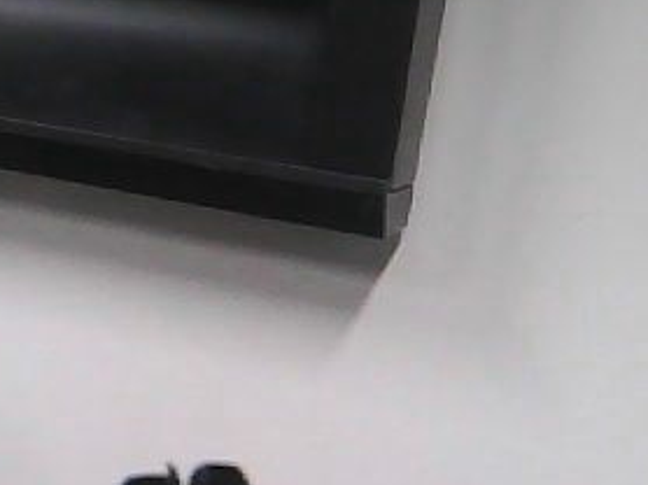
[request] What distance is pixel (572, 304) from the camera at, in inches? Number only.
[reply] 19.3
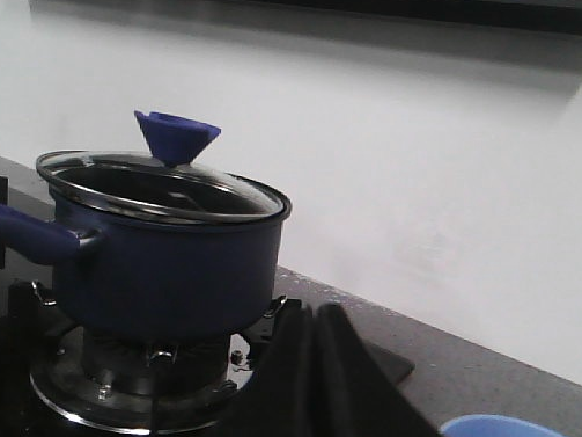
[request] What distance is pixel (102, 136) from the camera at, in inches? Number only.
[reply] 32.8
